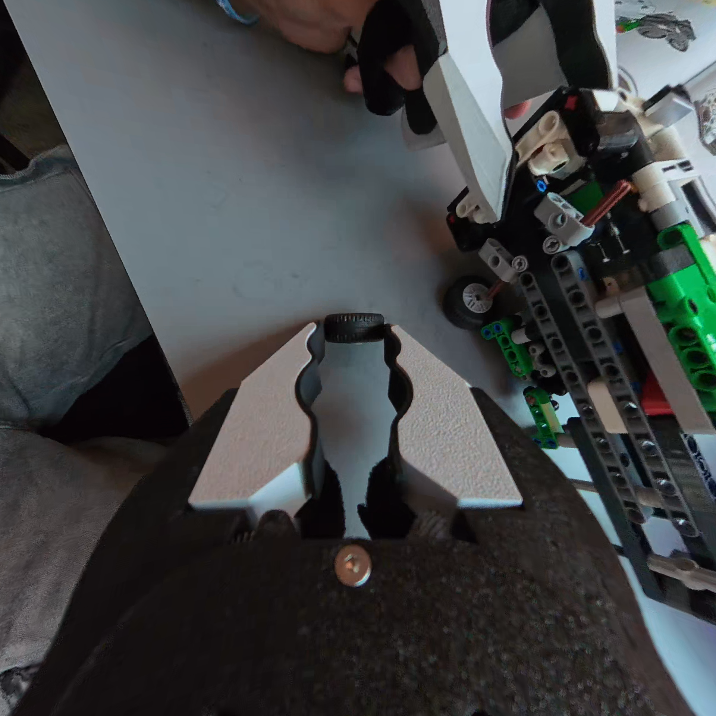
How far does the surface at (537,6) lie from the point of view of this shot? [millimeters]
about 134 mm

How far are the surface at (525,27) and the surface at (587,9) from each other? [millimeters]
about 27 mm

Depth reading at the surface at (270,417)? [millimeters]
about 83 mm

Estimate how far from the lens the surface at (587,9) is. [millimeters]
about 123 mm

